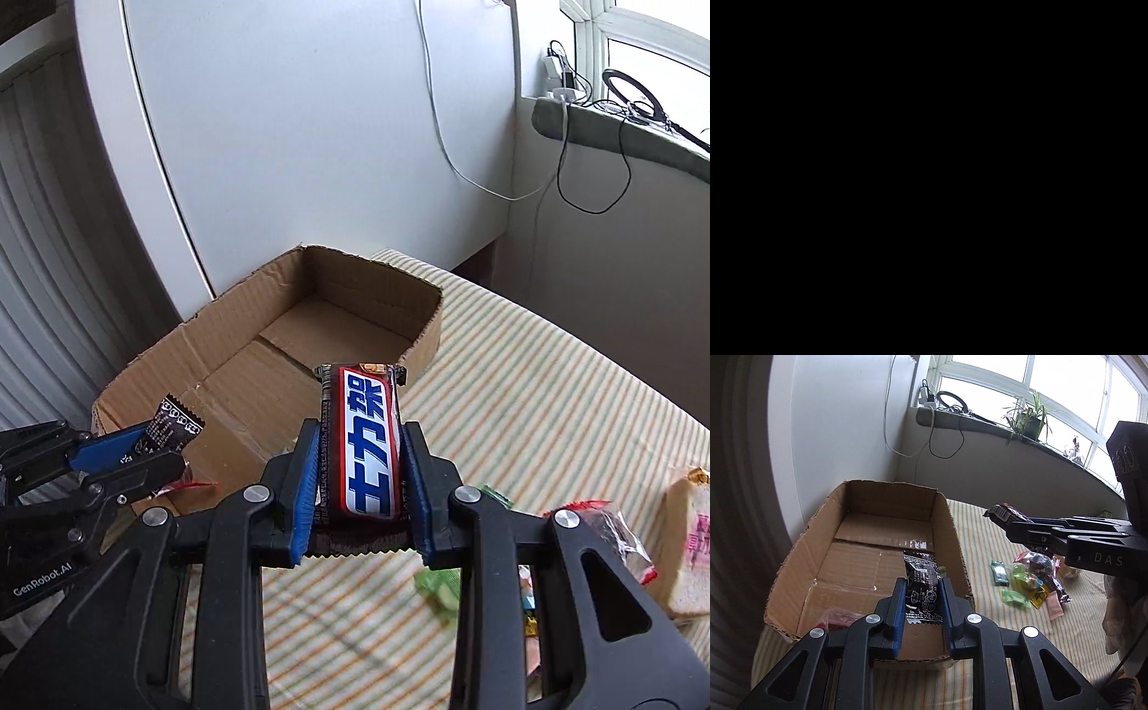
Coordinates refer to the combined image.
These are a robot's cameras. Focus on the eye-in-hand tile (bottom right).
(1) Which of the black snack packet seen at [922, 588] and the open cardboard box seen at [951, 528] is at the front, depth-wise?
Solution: The black snack packet is closer to the camera.
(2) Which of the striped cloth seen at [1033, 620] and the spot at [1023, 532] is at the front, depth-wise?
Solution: The spot at [1023, 532] is closer to the camera.
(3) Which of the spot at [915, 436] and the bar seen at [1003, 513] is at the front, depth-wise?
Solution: The bar seen at [1003, 513] is closer to the camera.
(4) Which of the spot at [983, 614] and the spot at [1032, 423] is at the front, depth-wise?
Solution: The spot at [983, 614] is closer to the camera.
